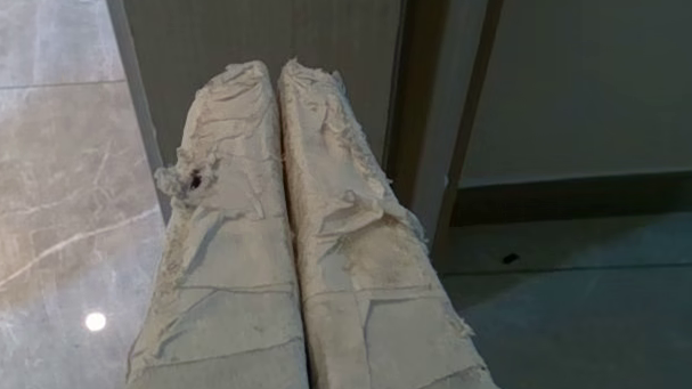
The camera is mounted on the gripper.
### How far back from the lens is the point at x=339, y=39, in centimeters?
49.6 centimeters

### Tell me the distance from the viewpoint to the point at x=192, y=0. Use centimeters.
45.2 centimeters

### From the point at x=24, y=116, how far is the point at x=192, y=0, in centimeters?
70.5 centimeters

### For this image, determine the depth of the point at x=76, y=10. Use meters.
1.185 meters

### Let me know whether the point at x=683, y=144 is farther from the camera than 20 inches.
yep

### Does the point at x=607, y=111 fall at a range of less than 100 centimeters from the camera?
yep

